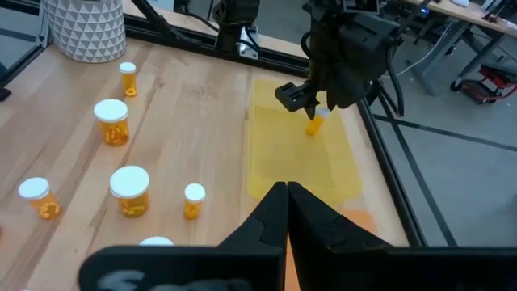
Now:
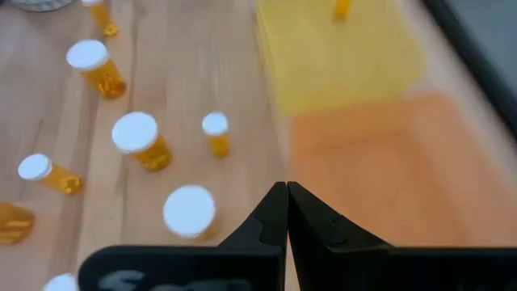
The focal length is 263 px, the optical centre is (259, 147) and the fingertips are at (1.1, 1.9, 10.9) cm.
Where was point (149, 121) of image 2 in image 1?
[144, 176]
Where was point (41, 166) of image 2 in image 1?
[40, 189]
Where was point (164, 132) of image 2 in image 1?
[148, 185]
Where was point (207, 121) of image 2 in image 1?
[189, 188]
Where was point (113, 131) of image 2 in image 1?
[112, 175]
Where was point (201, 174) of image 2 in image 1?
[169, 229]
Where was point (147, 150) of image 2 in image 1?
[133, 199]
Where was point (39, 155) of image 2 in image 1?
[42, 179]
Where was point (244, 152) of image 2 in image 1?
[209, 220]
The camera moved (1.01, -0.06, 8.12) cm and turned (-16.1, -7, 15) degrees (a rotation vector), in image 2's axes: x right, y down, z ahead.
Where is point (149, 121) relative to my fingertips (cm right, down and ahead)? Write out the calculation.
In image 1: (144, 176)
Lens distortion: small
With the camera's turn undone = (144, 176) rotated by (16.1, 7, -15) degrees = (182, 126)
Parallax in x = 182 − 149 = 33 px
Pixels from centre = 182 − 259 = -77 px
Depth = (focal length × move right − pixels from centre × move ahead) ÷ parallax = (263 × 1.01 − (-77) × 8.12) ÷ 33 = (265.63 − (-625.24)) ÷ 33 = 890.87 ÷ 33 = 27.0 cm
Right of the camera = (x − centre x) × depth ÷ focal length = (149 − 259) × 27.0 ÷ 263 = -11.3 cm
Down from the camera = (y − centre y) × depth ÷ focal length = (121 − 147) × 27.0 ÷ 263 = -2.7 cm
From the fingertips = (right, down, depth) − fingertips = (-11.3, -2.7, 27.0) − (1.1, 1.9, 10.9) = (-12.4, -4.6, 16.1) cm
Between the fingers? no
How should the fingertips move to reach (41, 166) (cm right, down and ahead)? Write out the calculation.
In image 1: (40, 189)
Lens distortion: small
With the camera's turn undone = (40, 189) rotated by (16.1, 7, -15) degrees = (102, 160)
Parallax in x = 102 − 41 = 61 px
Pixels from centre = 102 − 259 = -157 px
Depth = (focal length × move right − pixels from centre × move ahead) ÷ parallax = (263 × 1.01 − (-157) × 8.12) ÷ 61 = (265.63 − (-1274.84)) ÷ 61 = 1540.47 ÷ 61 = 25.3 cm
Right of the camera ≈ -21.3 cm
Down from the camera ≈ 1.9 cm
From the fingertips = (right, down, depth) − fingertips = (-21.3, 1.9, 25.3) − (1.1, 1.9, 10.9) = (-22.4, 0.0, 14.4) cm
Between the fingers? no
